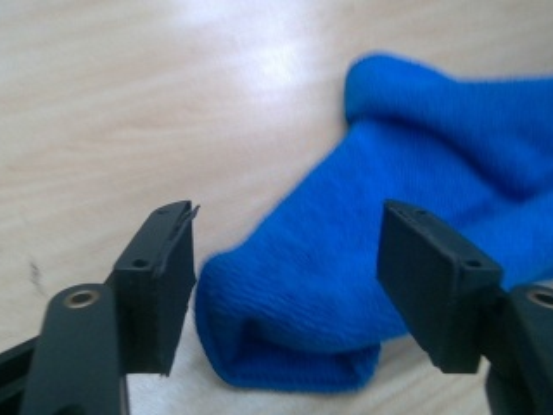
Measured from the camera, the spot at pixel [203, 239] is 16 centimeters away.
Measured from the camera, the spot at pixel [370, 168] is 18 centimeters away.
Measured from the camera, the spot at pixel [33, 127] is 19 centimeters away.
